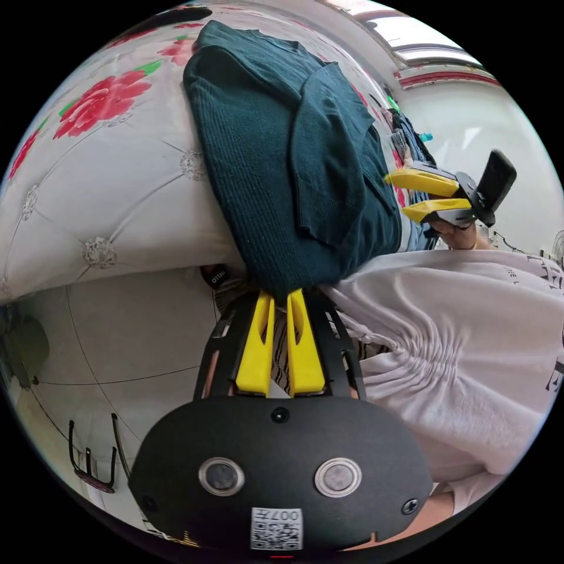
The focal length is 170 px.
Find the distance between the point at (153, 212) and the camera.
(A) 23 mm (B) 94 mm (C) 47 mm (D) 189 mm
(B) 94 mm

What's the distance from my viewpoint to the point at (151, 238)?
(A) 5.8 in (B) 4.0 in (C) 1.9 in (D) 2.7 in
(B) 4.0 in

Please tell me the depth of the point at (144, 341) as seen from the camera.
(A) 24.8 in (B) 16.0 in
(A) 24.8 in

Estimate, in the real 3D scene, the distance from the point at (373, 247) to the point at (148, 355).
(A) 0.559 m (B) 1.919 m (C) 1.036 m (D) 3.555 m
(C) 1.036 m

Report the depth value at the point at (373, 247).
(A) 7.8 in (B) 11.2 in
(B) 11.2 in

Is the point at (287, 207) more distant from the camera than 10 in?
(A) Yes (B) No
(B) No

